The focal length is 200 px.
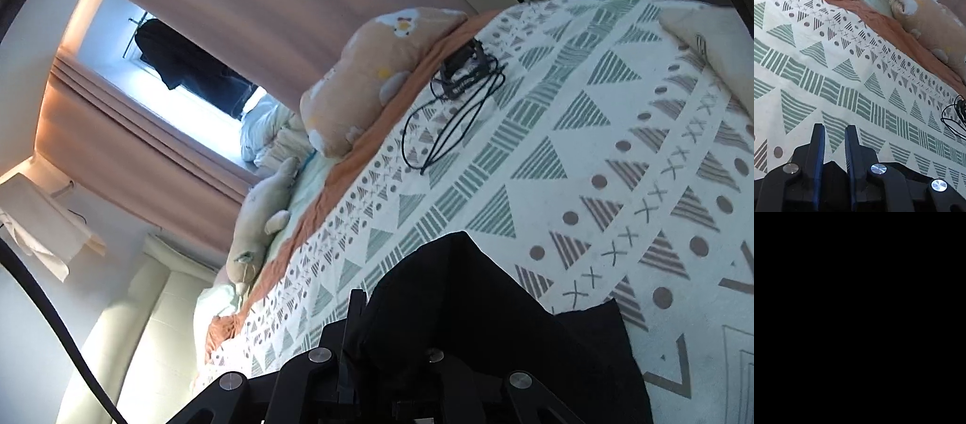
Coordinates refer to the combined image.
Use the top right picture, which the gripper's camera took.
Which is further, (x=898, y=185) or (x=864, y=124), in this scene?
(x=864, y=124)

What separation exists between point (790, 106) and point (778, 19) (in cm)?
21.4

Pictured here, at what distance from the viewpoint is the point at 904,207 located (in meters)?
0.06

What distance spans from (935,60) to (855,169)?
3.003 ft

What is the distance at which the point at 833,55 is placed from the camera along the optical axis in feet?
1.48

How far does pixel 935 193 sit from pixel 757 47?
0.36 m

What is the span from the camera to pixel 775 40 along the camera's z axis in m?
0.36

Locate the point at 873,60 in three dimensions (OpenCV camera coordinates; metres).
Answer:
(0.039, -0.123, 0.536)

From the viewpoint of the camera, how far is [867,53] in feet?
1.74

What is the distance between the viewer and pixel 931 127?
57.6cm

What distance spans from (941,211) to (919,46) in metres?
0.87

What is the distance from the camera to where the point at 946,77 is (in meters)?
0.86

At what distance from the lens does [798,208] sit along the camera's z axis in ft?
0.22

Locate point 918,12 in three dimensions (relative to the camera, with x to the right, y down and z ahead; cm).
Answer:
(28.5, -42.0, 82.6)

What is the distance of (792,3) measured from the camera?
1.471 feet

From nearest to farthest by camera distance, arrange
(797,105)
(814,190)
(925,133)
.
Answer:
(814,190) → (797,105) → (925,133)

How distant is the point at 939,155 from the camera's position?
535mm

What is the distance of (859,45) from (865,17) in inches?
8.08

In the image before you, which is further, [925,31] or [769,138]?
[925,31]

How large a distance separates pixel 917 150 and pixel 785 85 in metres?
0.34

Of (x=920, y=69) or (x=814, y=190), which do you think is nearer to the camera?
(x=814, y=190)

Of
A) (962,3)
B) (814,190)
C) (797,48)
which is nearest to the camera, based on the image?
(814,190)

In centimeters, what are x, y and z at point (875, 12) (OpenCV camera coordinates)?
(7.6, -39.5, 77.9)
